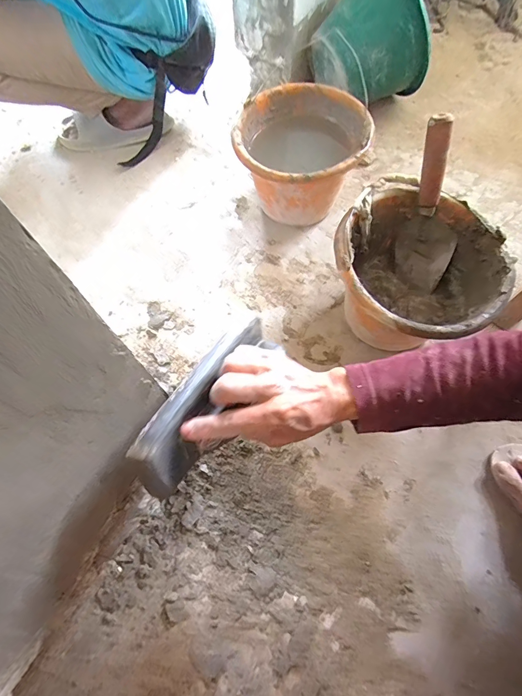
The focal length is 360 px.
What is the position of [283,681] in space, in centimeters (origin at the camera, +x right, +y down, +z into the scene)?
(2.9, 41.5, 45.0)

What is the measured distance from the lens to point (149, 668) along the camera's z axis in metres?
0.460

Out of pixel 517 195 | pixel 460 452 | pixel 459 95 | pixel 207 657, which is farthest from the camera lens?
pixel 459 95

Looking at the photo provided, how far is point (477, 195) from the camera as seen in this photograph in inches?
30.81

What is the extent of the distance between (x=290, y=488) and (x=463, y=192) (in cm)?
72.2

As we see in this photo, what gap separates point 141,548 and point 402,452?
415mm

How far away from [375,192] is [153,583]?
65.7 cm

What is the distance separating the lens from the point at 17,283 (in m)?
0.166

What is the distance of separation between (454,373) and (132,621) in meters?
0.512

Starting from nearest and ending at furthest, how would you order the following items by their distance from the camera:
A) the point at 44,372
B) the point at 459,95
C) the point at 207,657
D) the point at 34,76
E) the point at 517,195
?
the point at 44,372 → the point at 207,657 → the point at 34,76 → the point at 517,195 → the point at 459,95

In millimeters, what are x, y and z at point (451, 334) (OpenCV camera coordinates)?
(247, -18, 469)

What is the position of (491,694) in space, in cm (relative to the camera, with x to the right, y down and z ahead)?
(28.2, 42.3, 44.1)

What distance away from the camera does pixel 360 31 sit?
732 millimetres

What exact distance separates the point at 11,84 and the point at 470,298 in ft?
2.902

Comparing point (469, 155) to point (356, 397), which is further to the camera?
point (469, 155)

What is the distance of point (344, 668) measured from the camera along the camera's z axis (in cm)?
45.5

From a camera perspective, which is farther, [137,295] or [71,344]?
[137,295]

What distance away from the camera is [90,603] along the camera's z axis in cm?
49.1

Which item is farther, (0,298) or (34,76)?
(34,76)

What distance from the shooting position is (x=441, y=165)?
0.485 metres

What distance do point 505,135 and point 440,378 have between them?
0.827 m

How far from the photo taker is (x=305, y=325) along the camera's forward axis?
66.7cm

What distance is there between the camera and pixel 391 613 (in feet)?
1.569
